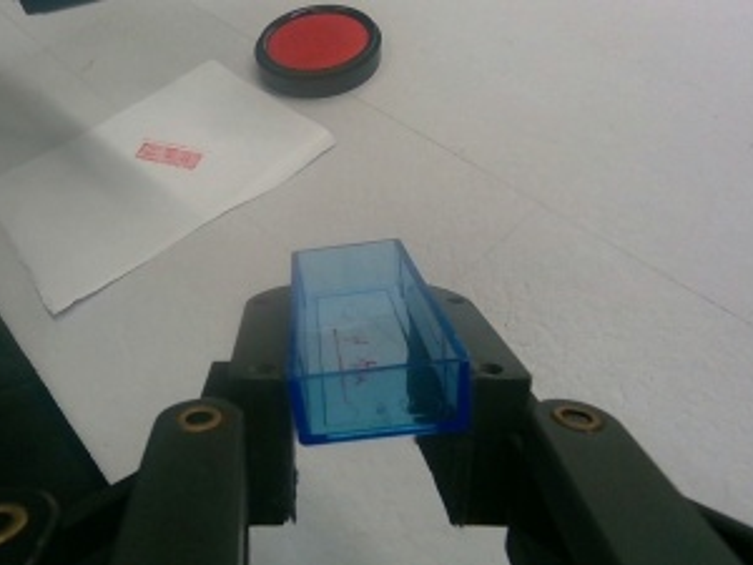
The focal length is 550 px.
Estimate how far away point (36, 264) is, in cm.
24.6
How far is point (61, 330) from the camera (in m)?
0.225
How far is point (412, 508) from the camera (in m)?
0.170
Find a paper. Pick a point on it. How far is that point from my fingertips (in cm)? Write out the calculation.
Where the fingertips would meet: at (348, 332), depth ≈ 11.2 cm
Paper: at (207, 144), depth ≈ 27.7 cm
Ahead = object depth - fingertip depth = 27.7 - 11.2 = 16.5 cm
Right of the fingertips ≈ -5.9 cm
Down from the fingertips ≈ -8.6 cm
Straight-line distance = √(ahead² + right² + down²) = √(16.5² + (-5.9)² + (-8.6)²) = 19.5 cm
